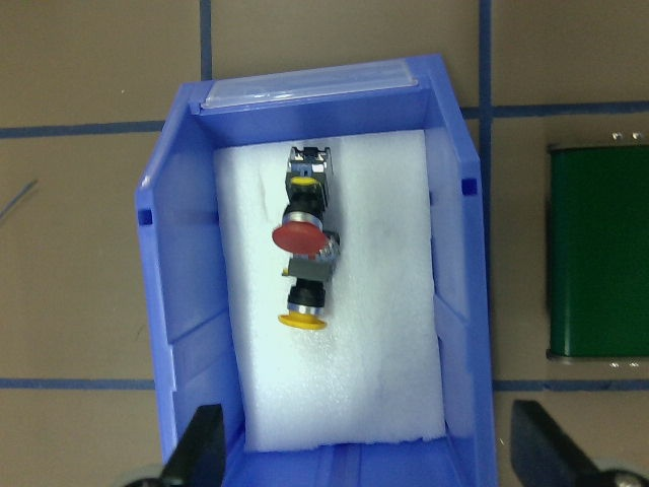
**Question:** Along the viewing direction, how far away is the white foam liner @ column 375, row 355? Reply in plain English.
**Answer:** The depth at the white foam liner @ column 375, row 355 is 17.1 inches.

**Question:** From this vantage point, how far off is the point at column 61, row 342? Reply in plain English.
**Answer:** Looking through the camera, the point at column 61, row 342 is about 20.2 inches away.

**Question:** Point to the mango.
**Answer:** I don't see any mango in this image.

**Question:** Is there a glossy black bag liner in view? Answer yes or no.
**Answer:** No

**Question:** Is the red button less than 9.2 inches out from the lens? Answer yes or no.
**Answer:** No

